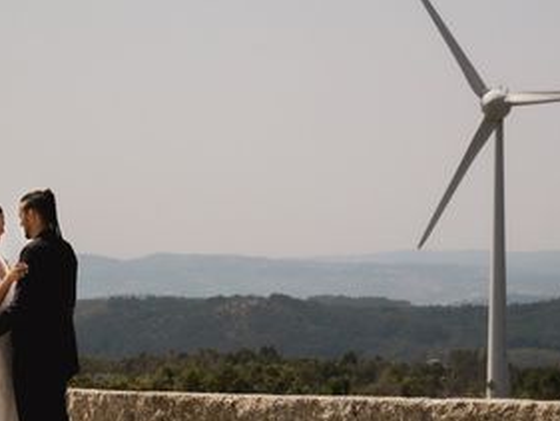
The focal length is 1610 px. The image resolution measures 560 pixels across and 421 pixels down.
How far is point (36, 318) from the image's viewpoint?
10.4 meters

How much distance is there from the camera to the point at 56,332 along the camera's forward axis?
1044 centimetres

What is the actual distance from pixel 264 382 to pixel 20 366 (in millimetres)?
61567

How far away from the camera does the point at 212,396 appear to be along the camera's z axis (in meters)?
10.6

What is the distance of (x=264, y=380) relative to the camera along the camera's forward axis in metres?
71.8

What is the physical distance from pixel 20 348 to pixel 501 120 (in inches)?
887

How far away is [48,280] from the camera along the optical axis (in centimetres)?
1042

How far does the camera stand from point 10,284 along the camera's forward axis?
414 inches

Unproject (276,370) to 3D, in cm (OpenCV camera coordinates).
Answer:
(-20, 740, 7530)

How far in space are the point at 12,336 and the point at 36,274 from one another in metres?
0.47

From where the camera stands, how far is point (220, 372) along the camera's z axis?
72.7m

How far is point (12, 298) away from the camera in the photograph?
1046 centimetres

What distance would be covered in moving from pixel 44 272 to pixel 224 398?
143cm

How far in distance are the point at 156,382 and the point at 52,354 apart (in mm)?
50946

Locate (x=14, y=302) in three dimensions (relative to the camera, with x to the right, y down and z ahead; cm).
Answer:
(-172, 60, 1043)

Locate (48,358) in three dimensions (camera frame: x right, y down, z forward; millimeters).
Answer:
(-1495, 954, 10416)

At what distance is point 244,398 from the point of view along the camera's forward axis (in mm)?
10517

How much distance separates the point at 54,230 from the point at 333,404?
7.00ft
